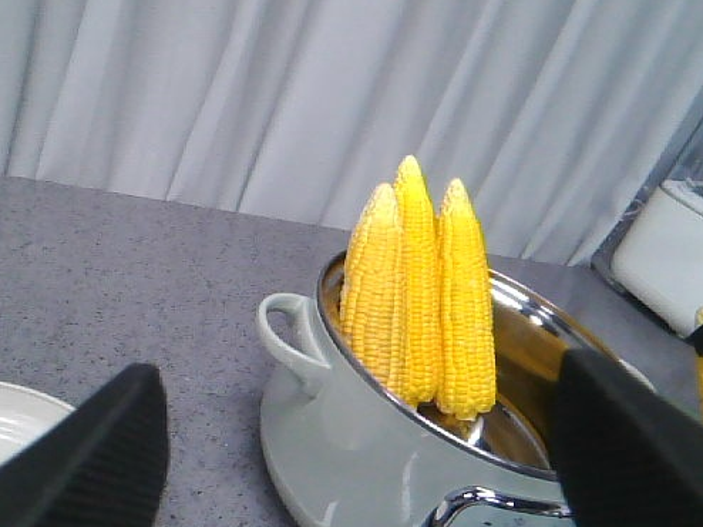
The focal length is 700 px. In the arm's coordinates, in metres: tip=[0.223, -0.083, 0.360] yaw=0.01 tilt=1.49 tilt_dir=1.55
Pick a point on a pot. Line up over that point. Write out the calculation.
Pot: at (424, 504)
Where the gripper would land: below the image
Error right in the image ≈ 0.113 m
Error up in the image ≈ 0.176 m
Image right, in the arm's axes = (cos(yaw), sin(yaw)) = (cos(0.01), sin(0.01)) = (1.000, 0.010)
Image up, in the arm's axes = (-sin(yaw), cos(yaw)) = (-0.010, 1.000)
Move = error right × image right + error up × image up = 0.113 × (1.000, 0.010) + 0.176 × (-0.010, 1.000) = (0.111, 0.177) m
Goal = tip + move = (0.223, -0.083) + (0.111, 0.177) = (0.334, 0.094) m
Length of the move = √(0.111² + 0.177²) = 0.209 m
Lined up to begin with (within 0.02 m)? 0.209 ≥ 0.02, so no
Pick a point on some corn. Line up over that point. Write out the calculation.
Corn: at (466, 395)
Where the gripper would land: below the image
Error right in the image ≈ 0.160 m
Error up in the image ≈ 0.292 m
Image right, in the arm's axes = (cos(yaw), sin(yaw)) = (cos(0.01), sin(0.01)) = (1.000, 0.010)
Image up, in the arm's axes = (-sin(yaw), cos(yaw)) = (-0.010, 1.000)
Move = error right × image right + error up × image up = 0.160 × (1.000, 0.010) + 0.292 × (-0.010, 1.000) = (0.157, 0.294) m
Goal = tip + move = (0.223, -0.083) + (0.157, 0.294) = (0.380, 0.211) m
Length of the move = √(0.157² + 0.294²) = 0.333 m
Lined up to begin with (within 0.02 m)? 0.333 ≥ 0.02, so no
